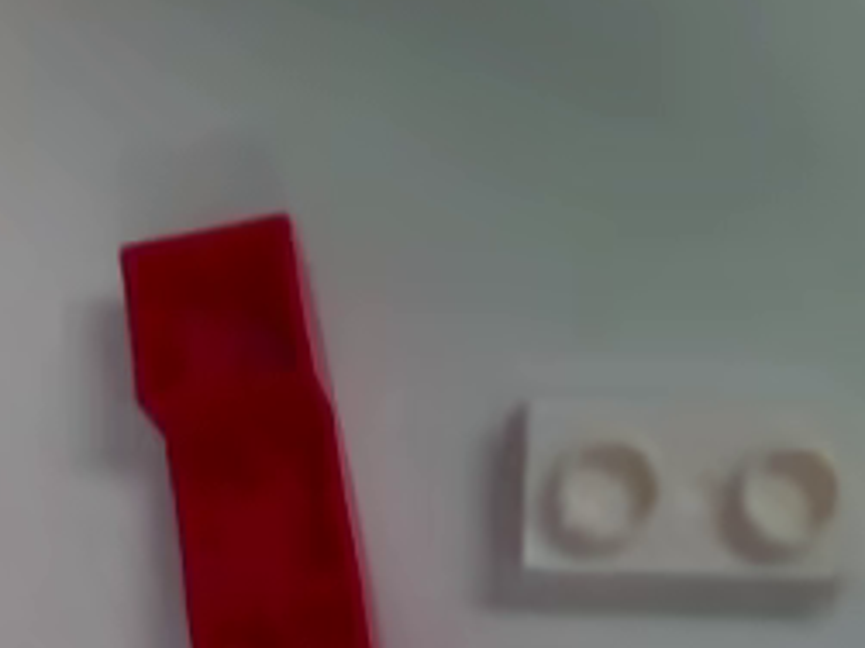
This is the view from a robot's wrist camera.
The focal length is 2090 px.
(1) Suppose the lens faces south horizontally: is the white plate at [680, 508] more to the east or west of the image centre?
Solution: west
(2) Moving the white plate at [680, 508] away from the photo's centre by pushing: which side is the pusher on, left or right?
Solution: left
